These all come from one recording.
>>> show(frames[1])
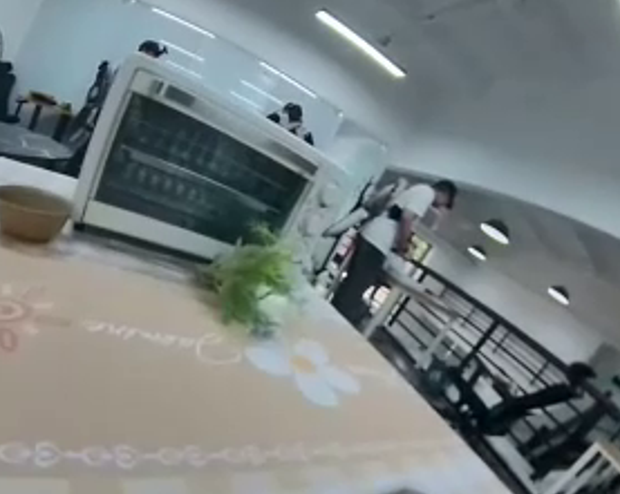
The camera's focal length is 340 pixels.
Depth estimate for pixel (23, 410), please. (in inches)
6.5 in or so.
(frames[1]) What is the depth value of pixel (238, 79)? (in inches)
Its depth is about 178.1 in.
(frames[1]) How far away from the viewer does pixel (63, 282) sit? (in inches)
I'd say 13.2 in.
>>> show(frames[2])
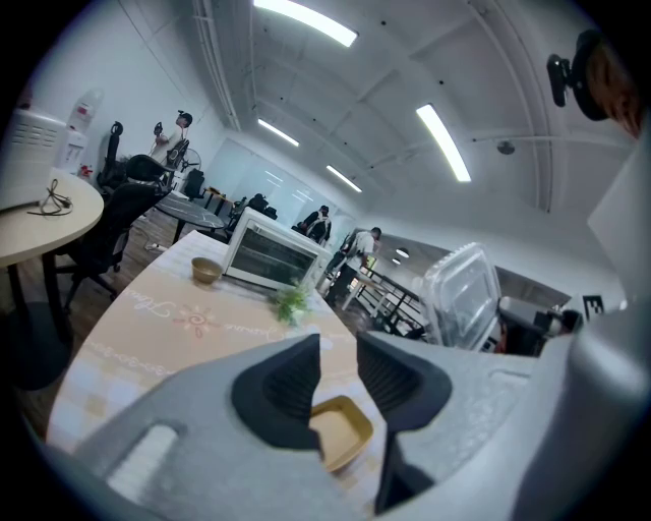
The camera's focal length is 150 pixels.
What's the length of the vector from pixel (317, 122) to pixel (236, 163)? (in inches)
My estimate is 102.7 in.
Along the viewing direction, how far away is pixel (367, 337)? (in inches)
The depth is 3.7 in.
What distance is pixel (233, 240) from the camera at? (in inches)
Pixel (233, 240) sits about 19.7 in away.
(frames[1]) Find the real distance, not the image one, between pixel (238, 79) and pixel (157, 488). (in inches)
Close to 198.2 in.
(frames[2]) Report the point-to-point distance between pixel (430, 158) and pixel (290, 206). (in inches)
Estimated: 156.1 in.
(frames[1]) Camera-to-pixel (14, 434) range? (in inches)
5.7 in or so.
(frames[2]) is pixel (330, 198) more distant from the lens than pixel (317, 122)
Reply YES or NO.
YES.
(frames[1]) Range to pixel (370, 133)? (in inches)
207.0 in, roughly.
